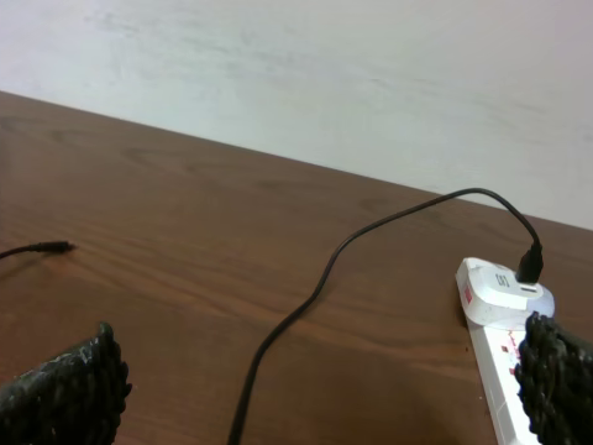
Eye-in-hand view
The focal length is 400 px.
(1) How much extra distance from the camera does the spot at (318,122) have compared with the spot at (386,240), in mm? No need to be exact. Leave out the unit.
Solution: 141
(2) Depth estimate for the spot at (48,418), please. [mm] No need to be exact. Leave out the unit.
Solution: 72
(3) If I'm looking through this camera, how far away is the spot at (582,183), in mm? No need to be exact. Leave out the unit.
Solution: 557
(4) In this picture, how far from the camera is the spot at (576,375), in mm? No need to be exact. Leave out the unit.
Solution: 73
(5) Tell me the distance from the viewpoint to the spot at (352,184). [mm] No need to be exact. Leave out the unit.
Solution: 565
(6) The spot at (557,148) — depth, in mm? No need to be exact. Leave out the unit.
Solution: 541
(7) For the log: distance between the spot at (48,418) and the spot at (582,183), in mm? No need to be exact. Leave out the unit.
Solution: 674
